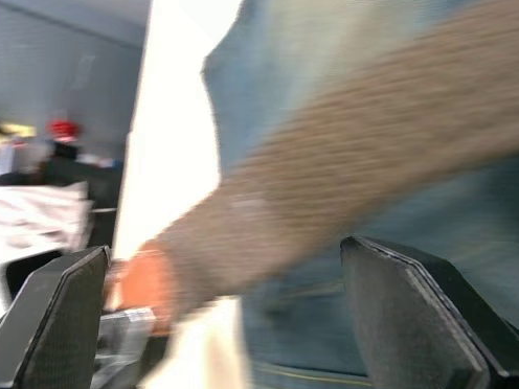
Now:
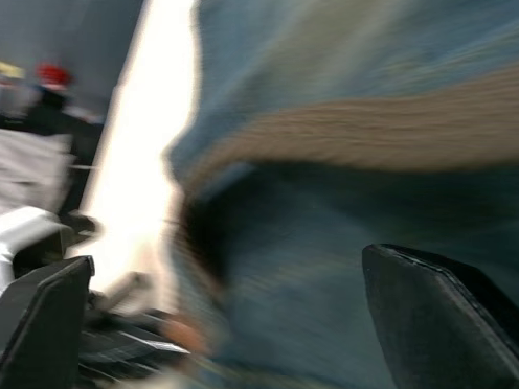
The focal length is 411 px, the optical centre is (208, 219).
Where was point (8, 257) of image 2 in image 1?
hidden
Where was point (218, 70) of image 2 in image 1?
[230, 120]
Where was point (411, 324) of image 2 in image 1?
on the gripper
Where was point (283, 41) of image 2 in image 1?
[284, 96]
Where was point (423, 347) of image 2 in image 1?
on the gripper
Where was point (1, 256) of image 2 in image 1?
hidden
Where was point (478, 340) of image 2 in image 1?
on the gripper
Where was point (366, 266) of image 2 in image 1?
on the gripper
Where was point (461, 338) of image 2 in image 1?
on the gripper
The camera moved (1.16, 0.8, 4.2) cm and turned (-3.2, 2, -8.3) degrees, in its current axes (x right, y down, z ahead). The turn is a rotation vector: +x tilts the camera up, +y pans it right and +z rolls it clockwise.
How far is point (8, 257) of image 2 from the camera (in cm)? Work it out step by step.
Match in image 1: hidden, so can't triangulate
Depth by eye ≈ 20.7 cm
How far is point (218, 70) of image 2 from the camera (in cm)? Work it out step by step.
Match in image 1: (230, 120)
Lens distortion: small
With the camera's turn undone = (230, 120) rotated by (3.2, -2, 8.3) degrees = (232, 99)
Shift in y = 99 - 70 = 29 px
Pixels from centre = 99 - 219 = -120 px
Depth = (focal length * move down - pixels from centre * move ahead) / shift = (411 * 0.8 - (-120) * 4.2) / 29 = (328.8 - (-504)) / 29 = 832.8 / 29 = 28.7 cm
